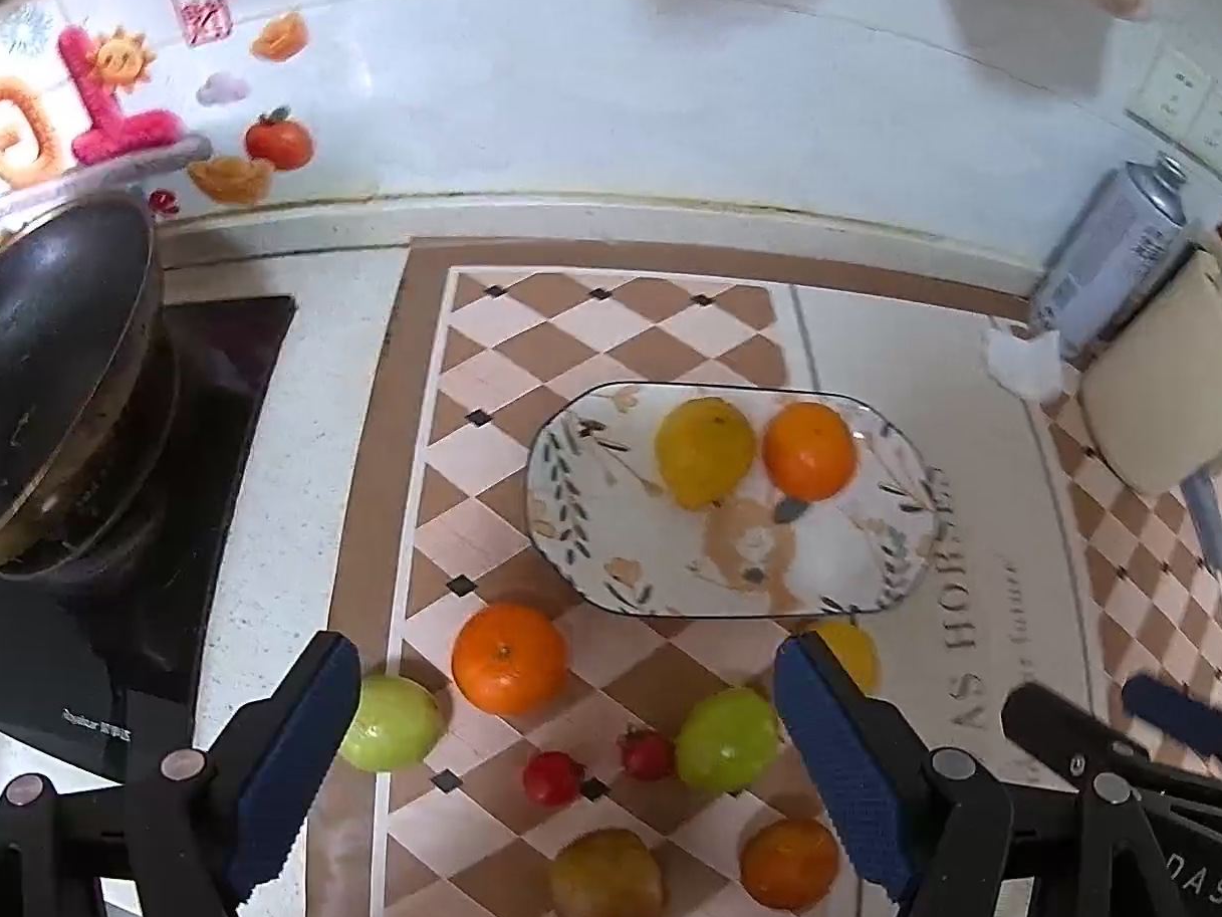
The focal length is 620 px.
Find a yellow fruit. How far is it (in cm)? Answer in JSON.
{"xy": [702, 452], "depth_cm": 35.0}
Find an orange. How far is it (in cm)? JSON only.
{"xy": [807, 450], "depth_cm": 35.6}
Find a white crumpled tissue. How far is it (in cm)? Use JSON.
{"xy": [1026, 365], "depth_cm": 44.6}
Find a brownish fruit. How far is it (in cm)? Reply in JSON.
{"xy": [606, 884], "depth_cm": 24.6}
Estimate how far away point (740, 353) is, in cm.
45.4
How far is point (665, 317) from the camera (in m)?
0.467
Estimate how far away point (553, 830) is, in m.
0.304
